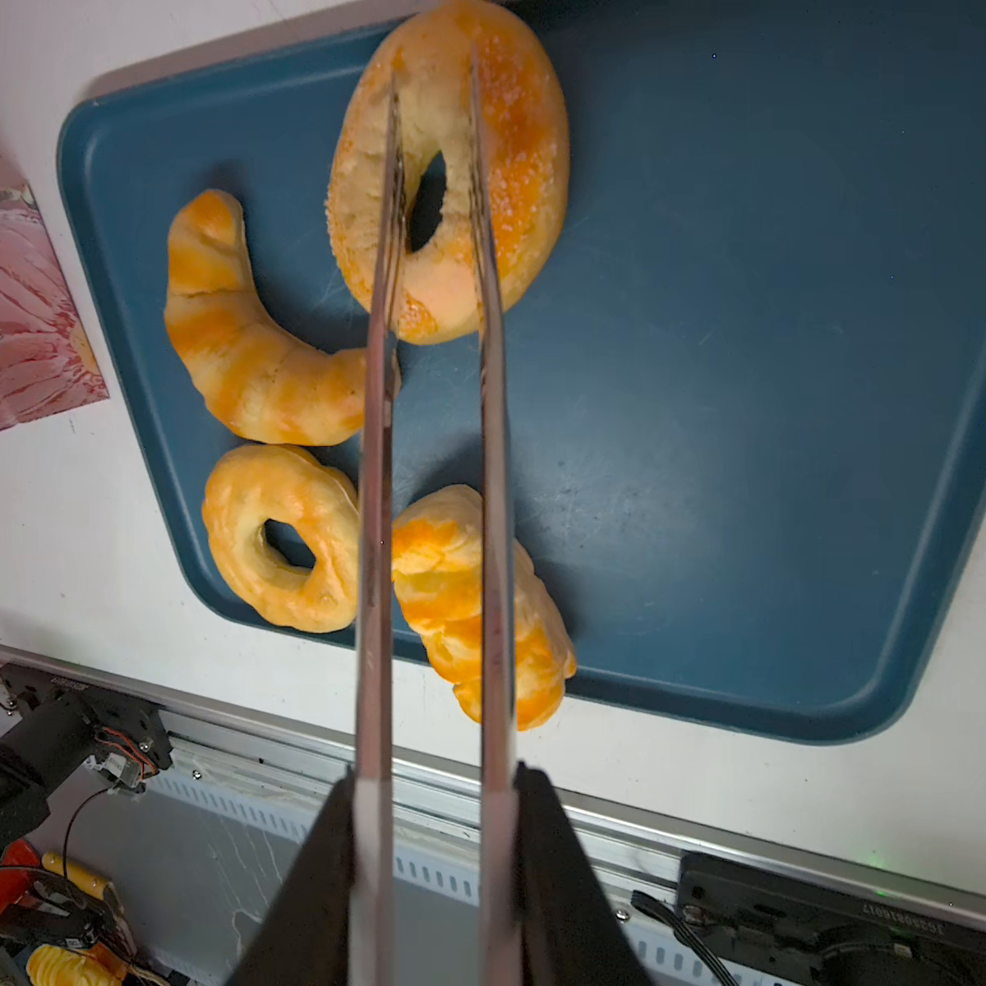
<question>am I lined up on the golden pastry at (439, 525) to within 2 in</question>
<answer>Yes.</answer>
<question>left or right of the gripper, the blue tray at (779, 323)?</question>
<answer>Right.</answer>
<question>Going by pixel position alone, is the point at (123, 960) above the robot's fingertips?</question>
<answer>No.</answer>
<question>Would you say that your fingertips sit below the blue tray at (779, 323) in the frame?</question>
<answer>Yes.</answer>
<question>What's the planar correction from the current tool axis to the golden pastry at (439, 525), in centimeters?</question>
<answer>Right 0.1 cm / down 2.6 cm.</answer>
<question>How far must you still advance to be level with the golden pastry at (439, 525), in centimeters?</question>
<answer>About 13.8 cm.</answer>
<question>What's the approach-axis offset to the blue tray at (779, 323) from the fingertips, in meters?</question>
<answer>About 0.138 m.</answer>
